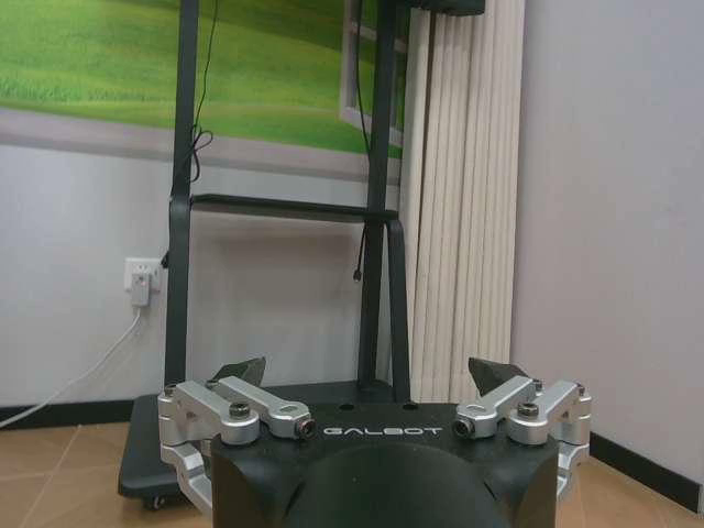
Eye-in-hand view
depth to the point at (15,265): 3.4 feet.
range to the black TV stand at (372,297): 4.0 feet.
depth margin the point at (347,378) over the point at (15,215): 1.1 feet.
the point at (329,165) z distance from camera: 4.2 feet.
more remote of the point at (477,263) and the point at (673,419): The point at (477,263).
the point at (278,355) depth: 4.1 feet.
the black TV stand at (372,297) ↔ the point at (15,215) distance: 3.0 feet.
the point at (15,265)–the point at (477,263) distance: 4.0 feet.
